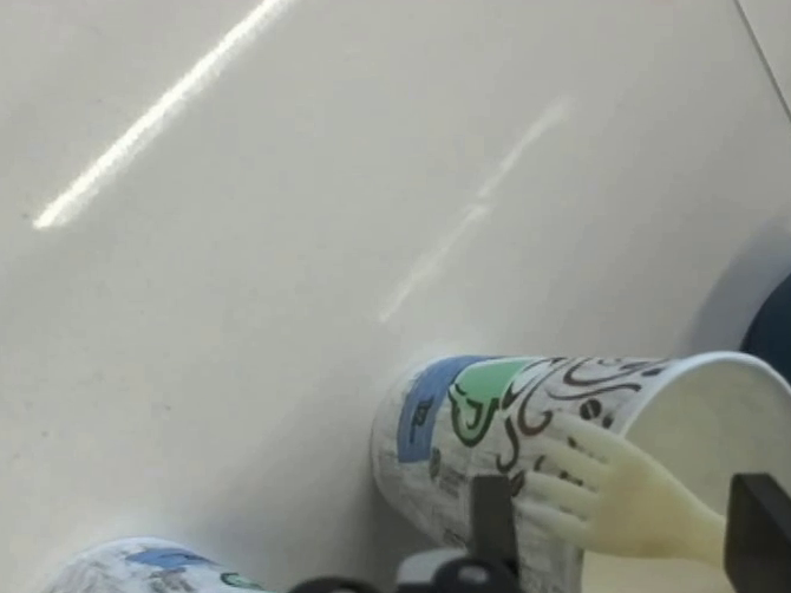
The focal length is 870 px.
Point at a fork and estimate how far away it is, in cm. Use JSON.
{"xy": [649, 513], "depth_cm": 18.4}
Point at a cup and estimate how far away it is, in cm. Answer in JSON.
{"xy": [466, 430], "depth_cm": 22.5}
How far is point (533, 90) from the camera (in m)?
0.295
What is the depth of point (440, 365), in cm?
26.6
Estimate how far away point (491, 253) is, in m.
0.297
